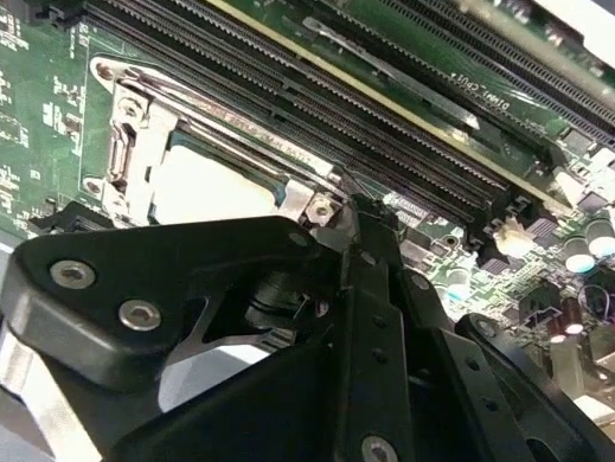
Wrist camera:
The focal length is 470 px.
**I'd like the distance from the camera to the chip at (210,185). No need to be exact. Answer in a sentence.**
The chip at (210,185) is at a depth of 0.16 m.

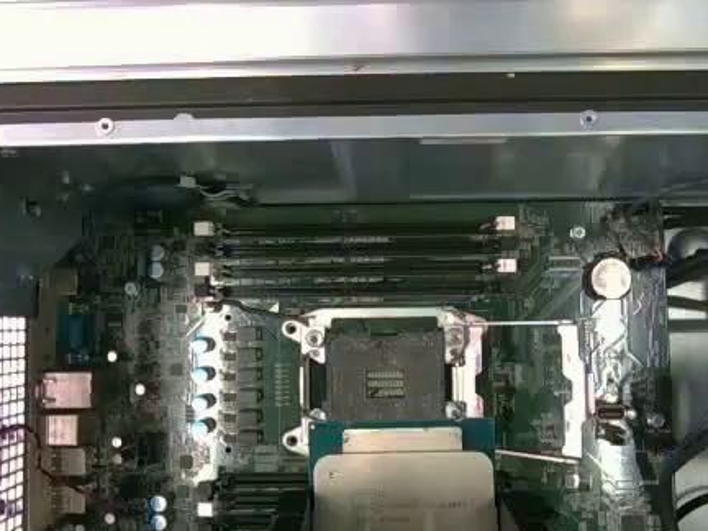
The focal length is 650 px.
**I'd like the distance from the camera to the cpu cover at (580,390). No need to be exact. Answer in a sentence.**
The cpu cover at (580,390) is at a depth of 0.32 m.

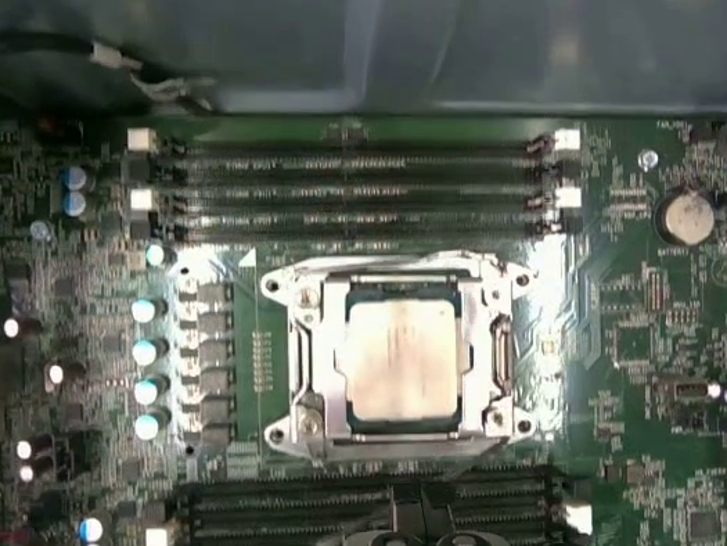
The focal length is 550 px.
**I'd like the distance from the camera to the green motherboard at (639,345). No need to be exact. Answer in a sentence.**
The green motherboard at (639,345) is at a depth of 0.21 m.

